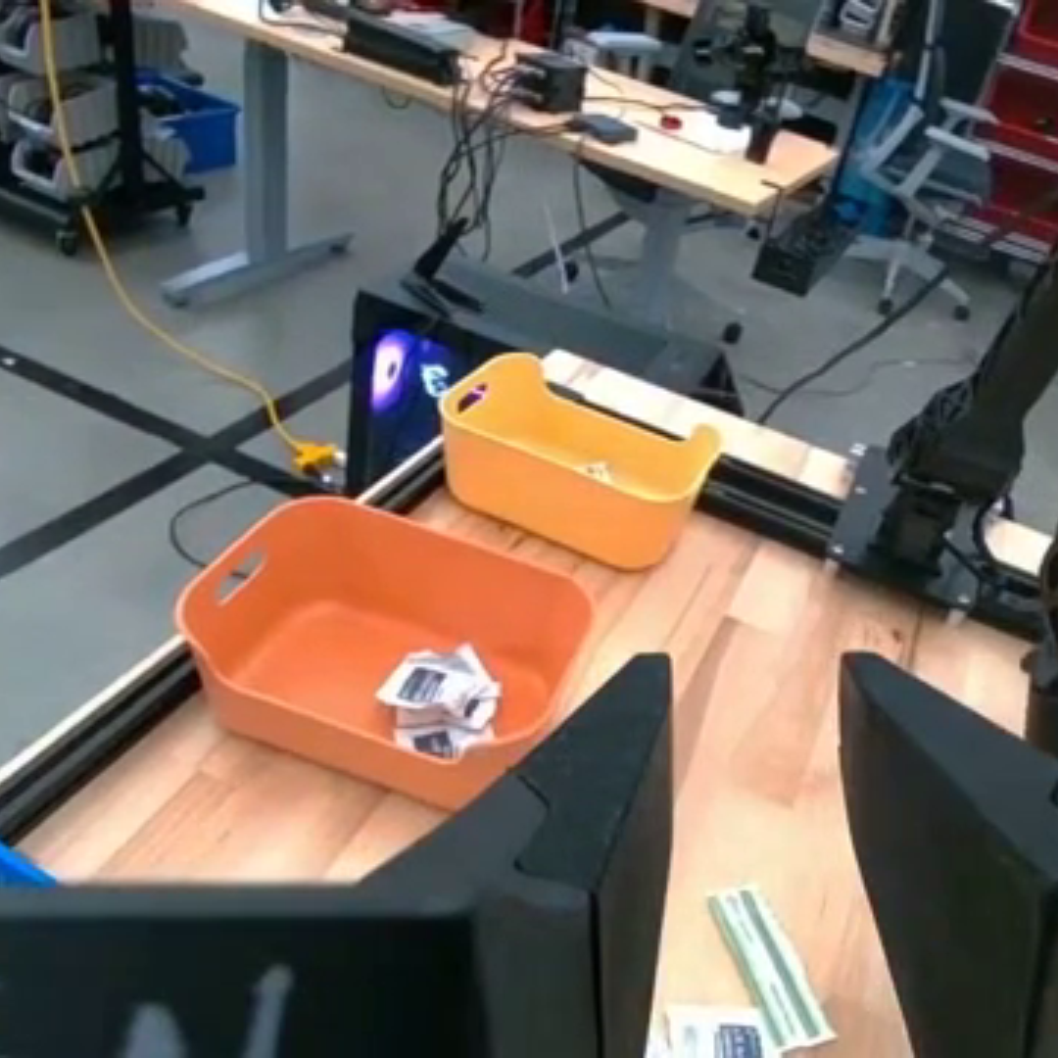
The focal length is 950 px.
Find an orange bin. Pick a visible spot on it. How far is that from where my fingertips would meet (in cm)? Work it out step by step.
Where the fingertips would meet: pixel (763, 703), depth ≈ 11.0 cm
Orange bin: pixel (345, 589), depth ≈ 60.5 cm
Forward = object depth - fingertip depth = 60.5 - 11.0 = 49.5 cm
Right of the fingertips ≈ -22.0 cm
Down from the fingertips ≈ 1.4 cm
Straight-line distance = √(forward² + right² + down²) = √(49.5² + (-22.0)² + 1.4²) = 54.2 cm
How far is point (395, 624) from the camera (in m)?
0.610
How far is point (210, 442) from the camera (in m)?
2.103
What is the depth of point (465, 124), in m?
1.975
